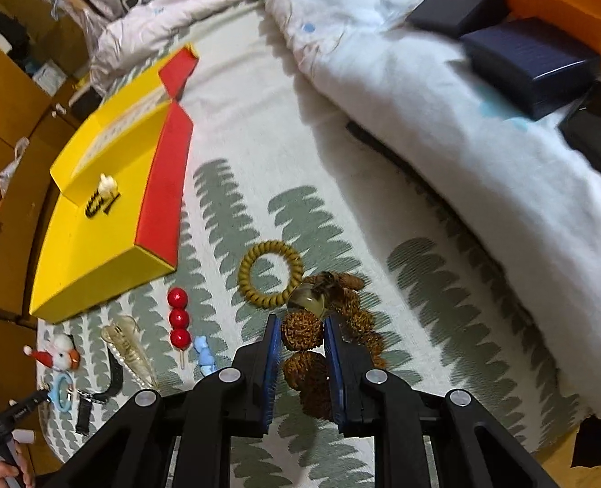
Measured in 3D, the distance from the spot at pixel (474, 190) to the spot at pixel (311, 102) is 244 mm.
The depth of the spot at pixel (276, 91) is 336 mm.
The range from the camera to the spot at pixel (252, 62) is 398 mm.
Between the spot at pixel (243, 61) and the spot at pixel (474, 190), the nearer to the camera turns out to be the spot at pixel (474, 190).
